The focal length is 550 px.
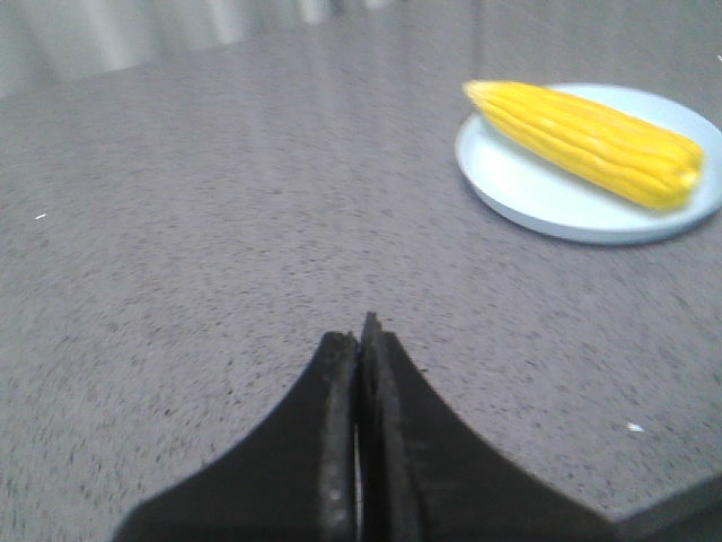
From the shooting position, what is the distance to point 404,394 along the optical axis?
0.09m

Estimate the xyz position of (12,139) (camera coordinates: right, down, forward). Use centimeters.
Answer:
(-34.8, -10.6, 55.6)

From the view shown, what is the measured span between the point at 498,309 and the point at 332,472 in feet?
0.88

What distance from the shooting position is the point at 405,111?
1.680ft

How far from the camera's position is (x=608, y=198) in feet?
1.25

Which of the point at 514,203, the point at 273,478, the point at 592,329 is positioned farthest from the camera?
the point at 514,203

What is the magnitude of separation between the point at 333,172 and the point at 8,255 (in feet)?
0.82

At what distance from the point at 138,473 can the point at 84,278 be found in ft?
0.54

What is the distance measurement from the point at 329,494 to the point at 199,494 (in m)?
0.01

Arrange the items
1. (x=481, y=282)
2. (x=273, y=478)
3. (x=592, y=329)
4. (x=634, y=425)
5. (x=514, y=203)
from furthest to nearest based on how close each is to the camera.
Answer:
(x=514, y=203)
(x=481, y=282)
(x=592, y=329)
(x=634, y=425)
(x=273, y=478)

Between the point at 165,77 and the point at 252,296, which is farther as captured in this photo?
the point at 165,77

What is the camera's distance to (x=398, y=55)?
1.980ft

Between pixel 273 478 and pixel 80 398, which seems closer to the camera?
pixel 273 478

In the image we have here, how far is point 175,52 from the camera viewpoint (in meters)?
0.69

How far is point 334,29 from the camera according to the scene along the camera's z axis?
2.242ft

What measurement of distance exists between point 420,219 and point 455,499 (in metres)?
0.33

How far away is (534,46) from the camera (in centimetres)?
58.2

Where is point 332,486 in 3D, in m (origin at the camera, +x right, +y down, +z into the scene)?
(-0.003, 0.028, 0.064)

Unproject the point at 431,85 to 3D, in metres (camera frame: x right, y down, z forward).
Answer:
(0.068, -0.158, 0.545)

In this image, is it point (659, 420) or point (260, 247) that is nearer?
point (659, 420)

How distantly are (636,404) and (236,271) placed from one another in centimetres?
24.7

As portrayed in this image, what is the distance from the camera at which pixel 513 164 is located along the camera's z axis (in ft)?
1.38

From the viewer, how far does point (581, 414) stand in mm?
268
